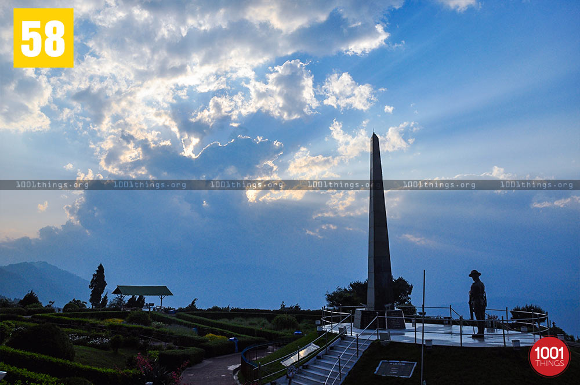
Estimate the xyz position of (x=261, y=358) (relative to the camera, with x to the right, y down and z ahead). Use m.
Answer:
(-1.75, 10.35, 23.73)

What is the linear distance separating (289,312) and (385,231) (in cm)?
2727

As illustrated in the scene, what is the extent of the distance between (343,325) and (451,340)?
25.5 ft

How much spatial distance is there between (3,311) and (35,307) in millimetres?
7082

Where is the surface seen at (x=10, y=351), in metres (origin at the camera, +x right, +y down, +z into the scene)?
(-13.31, 7.55, 18.12)

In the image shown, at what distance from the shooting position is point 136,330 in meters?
33.8

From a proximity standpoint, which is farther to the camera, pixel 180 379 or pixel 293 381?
pixel 180 379

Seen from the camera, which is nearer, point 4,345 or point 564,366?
point 564,366

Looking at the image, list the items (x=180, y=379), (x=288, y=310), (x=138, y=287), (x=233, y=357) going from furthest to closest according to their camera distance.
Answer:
(x=138, y=287) > (x=288, y=310) > (x=233, y=357) > (x=180, y=379)

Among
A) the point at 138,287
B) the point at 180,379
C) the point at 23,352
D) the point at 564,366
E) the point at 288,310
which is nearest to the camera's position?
the point at 564,366

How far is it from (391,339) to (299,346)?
5826 mm

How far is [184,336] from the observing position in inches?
1216

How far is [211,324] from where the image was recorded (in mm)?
41312

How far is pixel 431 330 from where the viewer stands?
74.8 feet

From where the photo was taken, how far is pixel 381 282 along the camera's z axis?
2450cm

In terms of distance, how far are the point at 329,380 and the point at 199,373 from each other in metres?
11.0

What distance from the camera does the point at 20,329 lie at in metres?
22.3

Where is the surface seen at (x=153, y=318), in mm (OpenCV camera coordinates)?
(-16781, 15499, 46812)

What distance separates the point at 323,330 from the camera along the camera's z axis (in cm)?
2269

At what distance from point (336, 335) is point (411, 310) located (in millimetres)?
18047

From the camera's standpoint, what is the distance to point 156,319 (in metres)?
46.5

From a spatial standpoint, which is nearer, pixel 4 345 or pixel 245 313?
pixel 4 345

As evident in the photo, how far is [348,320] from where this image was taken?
28.9m
